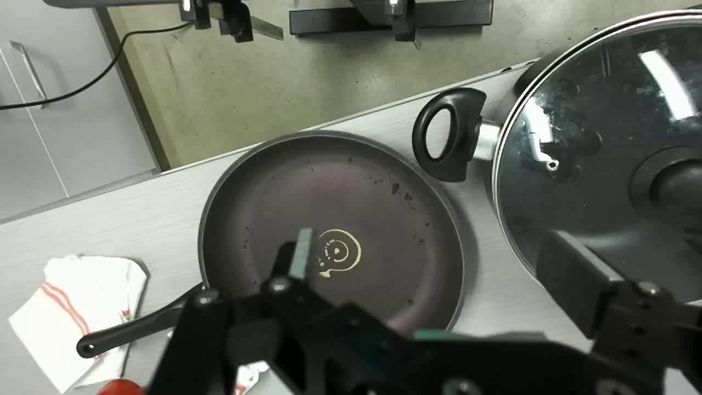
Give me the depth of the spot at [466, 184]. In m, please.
Around 0.466 m.
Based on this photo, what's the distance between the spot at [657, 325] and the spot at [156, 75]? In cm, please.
Around 167.8 cm.
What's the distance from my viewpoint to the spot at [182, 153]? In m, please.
Around 1.562 m.
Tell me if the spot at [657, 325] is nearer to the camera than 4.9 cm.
No.
